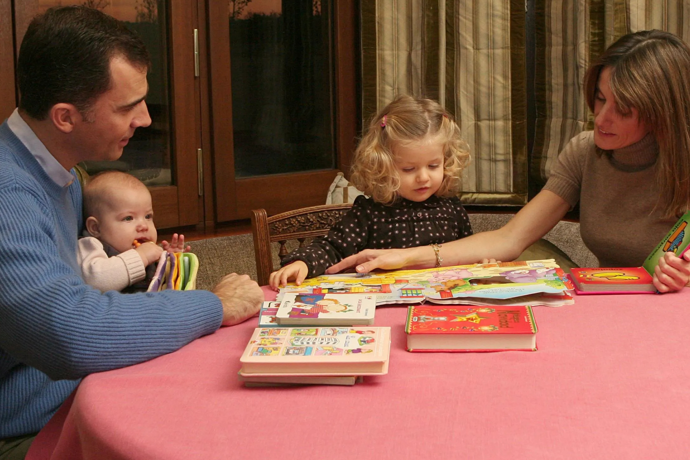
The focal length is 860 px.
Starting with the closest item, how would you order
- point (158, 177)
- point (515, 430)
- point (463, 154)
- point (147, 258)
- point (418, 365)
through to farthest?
1. point (515, 430)
2. point (418, 365)
3. point (147, 258)
4. point (463, 154)
5. point (158, 177)

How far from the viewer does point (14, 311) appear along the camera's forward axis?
1.38 meters

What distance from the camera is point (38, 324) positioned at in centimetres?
137

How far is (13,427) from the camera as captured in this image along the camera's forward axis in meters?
1.58

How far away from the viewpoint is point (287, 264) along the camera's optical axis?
6.98 ft

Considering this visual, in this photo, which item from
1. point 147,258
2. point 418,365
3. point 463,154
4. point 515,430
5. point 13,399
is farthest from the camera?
point 463,154

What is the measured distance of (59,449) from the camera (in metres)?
1.30

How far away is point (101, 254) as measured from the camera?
204 cm

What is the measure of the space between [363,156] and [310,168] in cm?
92

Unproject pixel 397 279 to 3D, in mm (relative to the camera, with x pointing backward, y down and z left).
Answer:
(-1834, 105, -113)

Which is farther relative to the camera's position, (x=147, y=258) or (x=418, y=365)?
(x=147, y=258)

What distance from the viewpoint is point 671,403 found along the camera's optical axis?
1121 mm

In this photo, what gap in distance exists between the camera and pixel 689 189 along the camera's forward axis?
201 cm

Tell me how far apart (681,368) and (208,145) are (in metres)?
2.05

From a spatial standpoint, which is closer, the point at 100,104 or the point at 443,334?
the point at 443,334

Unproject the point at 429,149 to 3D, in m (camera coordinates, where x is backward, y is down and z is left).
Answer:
(-2.36, -0.22, -0.23)

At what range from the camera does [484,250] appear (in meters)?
2.28

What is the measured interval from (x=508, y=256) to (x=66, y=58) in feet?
4.13

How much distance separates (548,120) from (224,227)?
1235 mm

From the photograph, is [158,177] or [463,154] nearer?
[463,154]

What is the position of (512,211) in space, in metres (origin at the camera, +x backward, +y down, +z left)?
(-3.17, -0.07, -0.63)

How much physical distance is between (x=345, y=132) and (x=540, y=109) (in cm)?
75

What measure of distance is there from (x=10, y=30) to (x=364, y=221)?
1.19 meters
